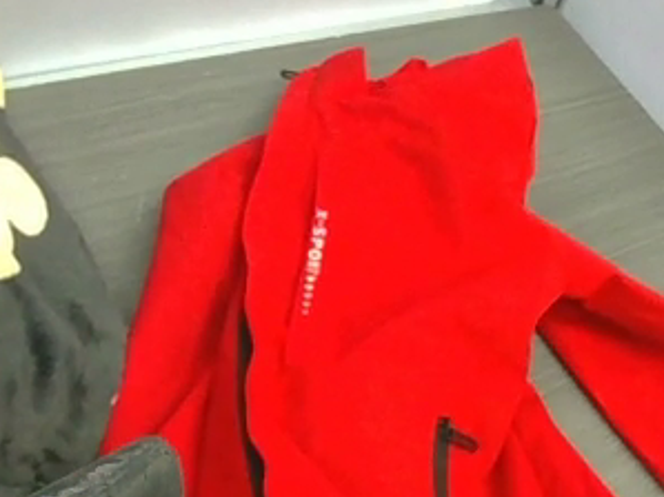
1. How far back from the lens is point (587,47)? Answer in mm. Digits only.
1058
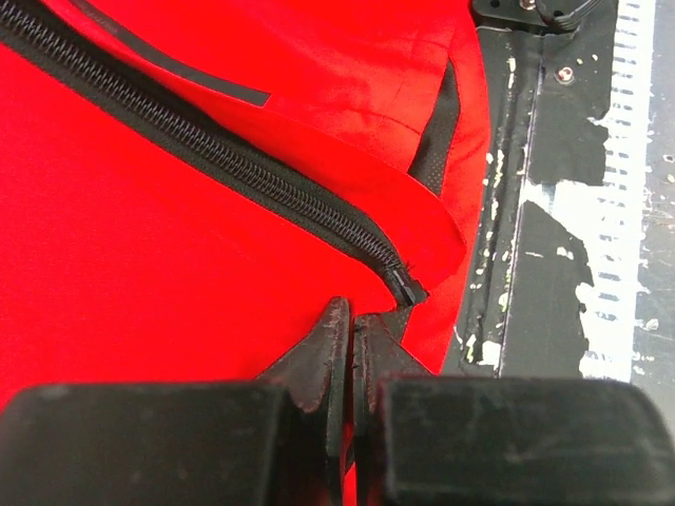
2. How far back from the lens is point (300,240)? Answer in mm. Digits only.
173
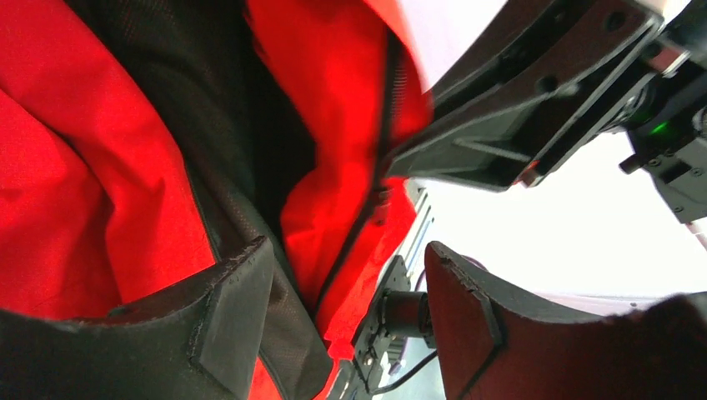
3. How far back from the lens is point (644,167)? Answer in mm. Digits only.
231
